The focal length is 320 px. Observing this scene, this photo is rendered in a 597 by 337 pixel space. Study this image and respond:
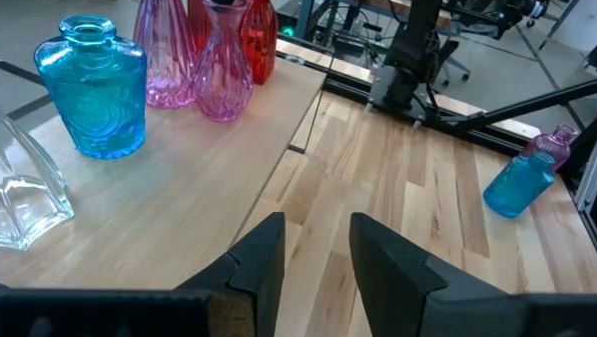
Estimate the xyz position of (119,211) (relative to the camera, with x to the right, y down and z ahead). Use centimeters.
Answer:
(-12.7, 3.0, 22.5)

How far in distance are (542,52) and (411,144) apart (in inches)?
205.77

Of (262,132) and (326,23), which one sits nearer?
(262,132)

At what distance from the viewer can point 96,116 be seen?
0.741 feet

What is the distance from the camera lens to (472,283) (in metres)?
0.062

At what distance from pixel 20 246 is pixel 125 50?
143 millimetres

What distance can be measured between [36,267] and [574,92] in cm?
78.0

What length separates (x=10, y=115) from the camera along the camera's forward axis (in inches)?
63.86

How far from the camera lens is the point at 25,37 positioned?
2174 millimetres

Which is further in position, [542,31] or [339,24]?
[542,31]

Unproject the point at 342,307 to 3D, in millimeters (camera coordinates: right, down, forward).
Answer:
(50, 157, 365)

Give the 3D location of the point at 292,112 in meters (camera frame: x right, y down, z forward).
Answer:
(-0.008, -0.063, 0.366)

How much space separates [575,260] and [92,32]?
671 mm

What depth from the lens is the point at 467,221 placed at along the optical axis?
0.512 m

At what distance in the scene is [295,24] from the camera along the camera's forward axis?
7.045 feet

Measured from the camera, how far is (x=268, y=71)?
1.306ft

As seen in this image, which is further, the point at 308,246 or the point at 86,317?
the point at 308,246

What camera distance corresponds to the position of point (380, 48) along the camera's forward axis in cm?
267.1

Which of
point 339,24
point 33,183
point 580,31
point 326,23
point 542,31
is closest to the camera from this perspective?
point 33,183

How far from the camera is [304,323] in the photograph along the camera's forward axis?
1.125 feet

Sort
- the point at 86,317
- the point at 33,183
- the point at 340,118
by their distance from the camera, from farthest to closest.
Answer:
1. the point at 340,118
2. the point at 33,183
3. the point at 86,317

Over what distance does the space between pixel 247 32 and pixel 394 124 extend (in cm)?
41.7

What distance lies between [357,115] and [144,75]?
50.1cm
